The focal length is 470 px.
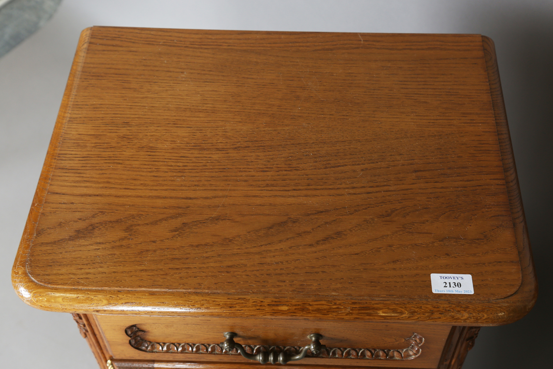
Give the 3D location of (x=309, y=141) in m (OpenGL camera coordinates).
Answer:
(0.04, 0.05, -0.58)

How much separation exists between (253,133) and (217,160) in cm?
6

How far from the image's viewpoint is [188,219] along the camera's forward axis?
20.3 inches

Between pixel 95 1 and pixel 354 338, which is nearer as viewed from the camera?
pixel 354 338

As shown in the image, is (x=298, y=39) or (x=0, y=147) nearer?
(x=298, y=39)

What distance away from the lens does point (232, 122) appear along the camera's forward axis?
1.95 feet

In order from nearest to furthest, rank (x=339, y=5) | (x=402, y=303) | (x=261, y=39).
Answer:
(x=402, y=303) < (x=261, y=39) < (x=339, y=5)

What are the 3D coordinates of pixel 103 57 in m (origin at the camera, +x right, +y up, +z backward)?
(-0.24, 0.18, -0.65)

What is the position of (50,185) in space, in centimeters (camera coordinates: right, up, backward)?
(-26, 0, -54)

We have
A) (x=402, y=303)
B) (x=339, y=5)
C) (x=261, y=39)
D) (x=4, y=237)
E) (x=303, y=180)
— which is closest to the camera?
(x=402, y=303)

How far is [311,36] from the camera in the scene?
677mm

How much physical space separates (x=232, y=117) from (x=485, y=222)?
0.33 metres

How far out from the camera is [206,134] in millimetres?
584

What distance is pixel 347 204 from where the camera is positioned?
1.73ft

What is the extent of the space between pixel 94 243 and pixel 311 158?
0.87 ft

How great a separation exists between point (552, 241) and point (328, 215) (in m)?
0.58

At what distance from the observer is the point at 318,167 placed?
0.56 m

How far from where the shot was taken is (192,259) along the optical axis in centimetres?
49

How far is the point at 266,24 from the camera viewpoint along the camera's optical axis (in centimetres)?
93

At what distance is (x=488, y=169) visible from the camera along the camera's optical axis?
0.55 metres

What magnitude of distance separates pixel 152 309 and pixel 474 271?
333mm

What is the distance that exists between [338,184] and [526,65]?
53 cm

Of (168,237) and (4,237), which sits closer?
(168,237)
